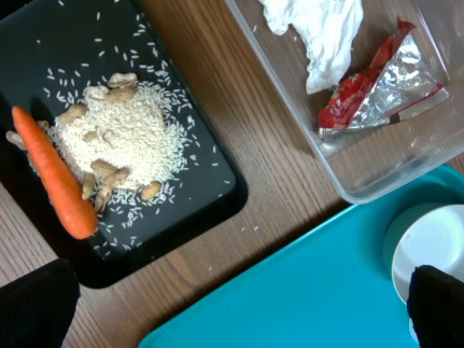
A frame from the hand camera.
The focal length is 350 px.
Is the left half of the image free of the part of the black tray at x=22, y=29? No
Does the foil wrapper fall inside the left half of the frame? No
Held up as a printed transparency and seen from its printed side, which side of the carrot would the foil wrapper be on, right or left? Right
